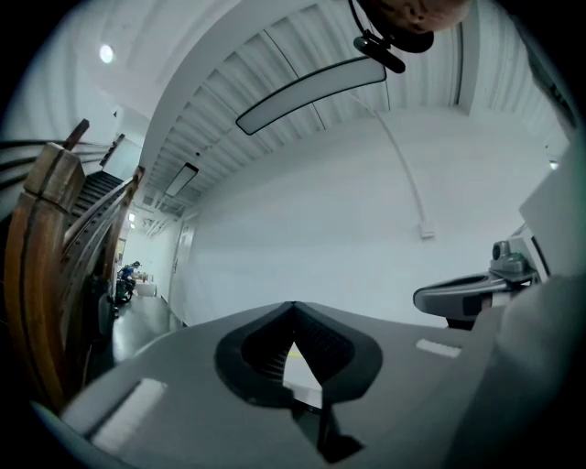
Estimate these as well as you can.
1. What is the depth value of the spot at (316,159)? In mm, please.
1195 mm
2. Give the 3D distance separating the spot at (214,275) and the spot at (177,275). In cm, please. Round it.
173 cm
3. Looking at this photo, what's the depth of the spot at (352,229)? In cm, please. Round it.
86 cm
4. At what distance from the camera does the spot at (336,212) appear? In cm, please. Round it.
96 cm
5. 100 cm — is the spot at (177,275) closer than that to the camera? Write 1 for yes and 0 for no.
0
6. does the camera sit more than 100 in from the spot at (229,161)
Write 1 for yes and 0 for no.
0
